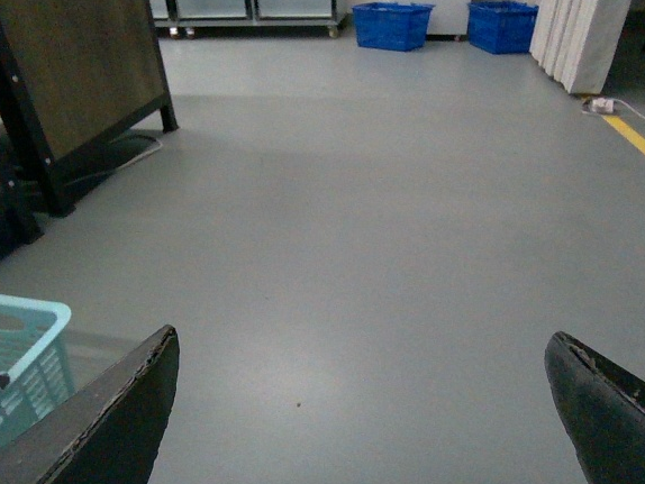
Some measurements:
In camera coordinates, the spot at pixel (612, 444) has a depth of 3 inches.
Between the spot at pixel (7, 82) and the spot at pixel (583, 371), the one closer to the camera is the spot at pixel (583, 371).
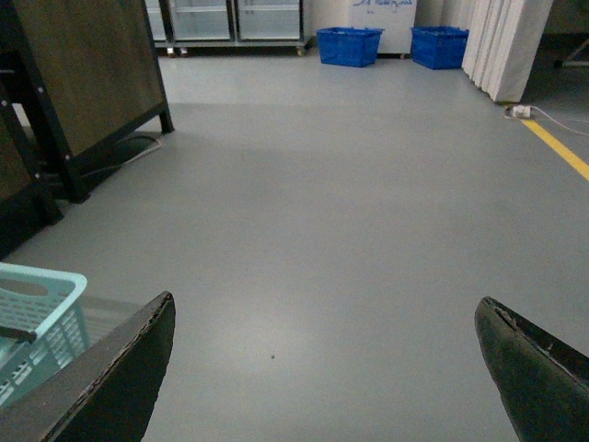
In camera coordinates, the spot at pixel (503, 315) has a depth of 3 inches.
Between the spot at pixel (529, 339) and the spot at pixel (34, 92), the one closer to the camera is the spot at pixel (529, 339).
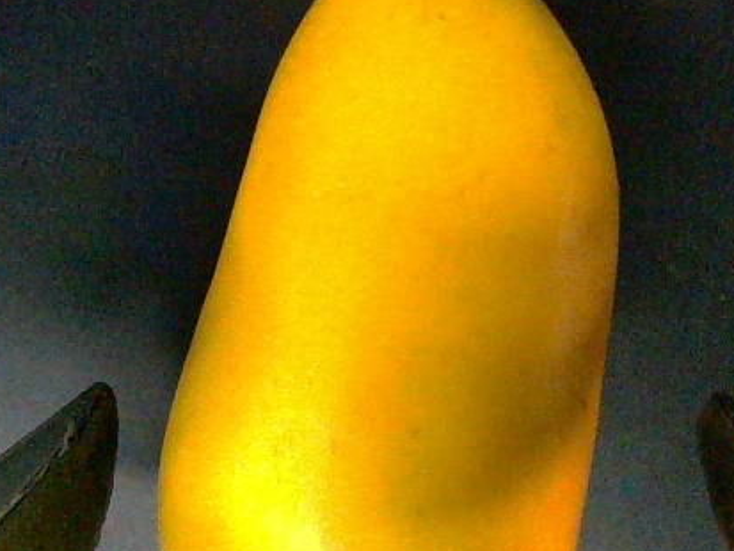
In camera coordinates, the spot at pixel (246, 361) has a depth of 3 inches.
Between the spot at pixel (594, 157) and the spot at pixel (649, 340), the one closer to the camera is the spot at pixel (594, 157).
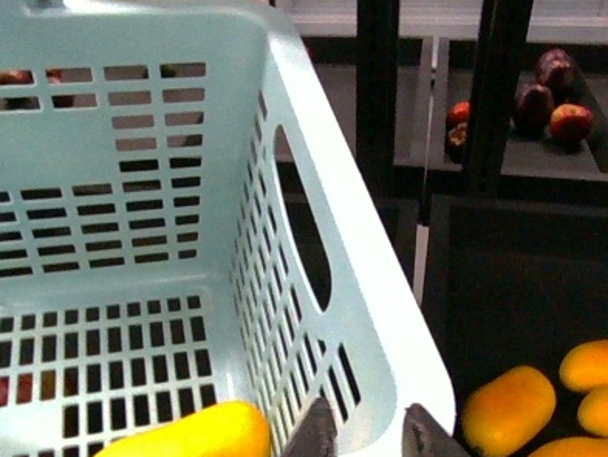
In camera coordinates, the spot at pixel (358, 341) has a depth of 8 inches.
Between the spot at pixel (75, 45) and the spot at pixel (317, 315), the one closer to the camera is the spot at pixel (317, 315).
